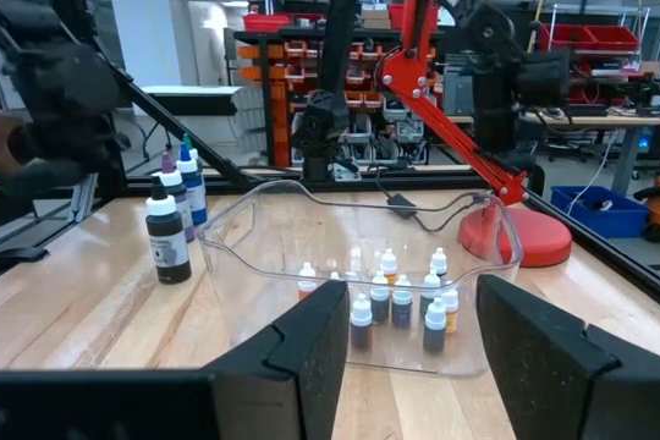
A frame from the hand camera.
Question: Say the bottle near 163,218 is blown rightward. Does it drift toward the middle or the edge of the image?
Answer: The middle.

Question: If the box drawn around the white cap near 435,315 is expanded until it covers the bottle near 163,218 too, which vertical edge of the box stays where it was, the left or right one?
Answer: Right.

